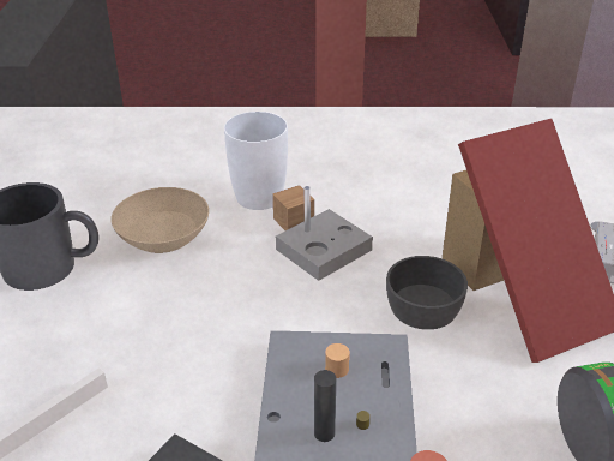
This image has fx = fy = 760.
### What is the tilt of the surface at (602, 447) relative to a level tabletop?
90 degrees

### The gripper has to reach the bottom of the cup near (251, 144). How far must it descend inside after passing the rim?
0.09 m

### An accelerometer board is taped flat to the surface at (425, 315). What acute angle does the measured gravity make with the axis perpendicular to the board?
84 degrees

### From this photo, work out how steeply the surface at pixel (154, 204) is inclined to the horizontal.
52 degrees

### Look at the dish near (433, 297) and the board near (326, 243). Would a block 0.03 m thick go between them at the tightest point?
Yes

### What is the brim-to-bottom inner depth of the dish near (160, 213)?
0.02 m

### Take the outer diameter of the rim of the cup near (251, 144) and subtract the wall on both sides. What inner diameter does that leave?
0.07 m

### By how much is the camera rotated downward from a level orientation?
36 degrees

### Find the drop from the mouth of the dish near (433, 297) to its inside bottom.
0.03 m

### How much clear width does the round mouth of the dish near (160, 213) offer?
0.10 m

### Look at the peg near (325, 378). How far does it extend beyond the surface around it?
0.06 m

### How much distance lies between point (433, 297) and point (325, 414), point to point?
0.23 m

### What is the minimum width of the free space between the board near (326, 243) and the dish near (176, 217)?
0.08 m

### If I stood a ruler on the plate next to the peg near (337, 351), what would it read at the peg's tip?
0.02 m

